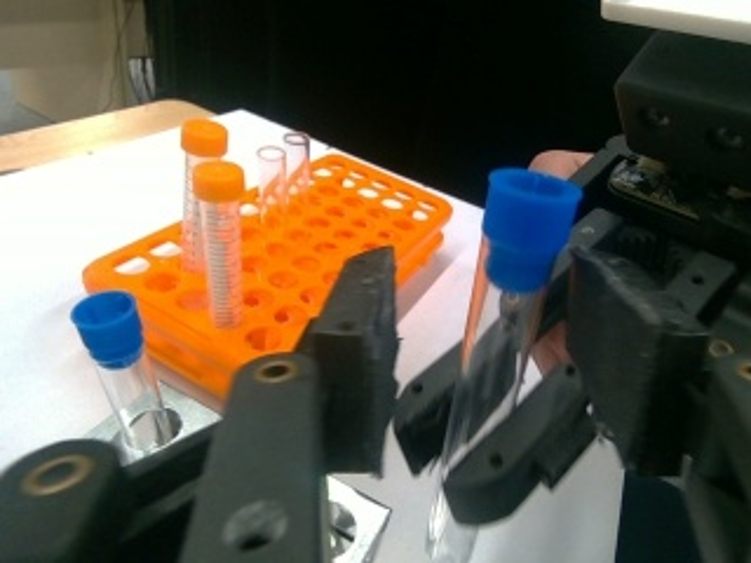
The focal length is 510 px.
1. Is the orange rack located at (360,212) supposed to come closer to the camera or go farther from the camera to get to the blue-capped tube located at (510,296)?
closer
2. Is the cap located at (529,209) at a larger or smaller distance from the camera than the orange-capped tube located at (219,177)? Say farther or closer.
closer
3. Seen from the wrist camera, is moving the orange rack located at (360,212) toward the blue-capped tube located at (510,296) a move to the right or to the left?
right
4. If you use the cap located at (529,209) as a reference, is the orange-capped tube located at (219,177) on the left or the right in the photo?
left
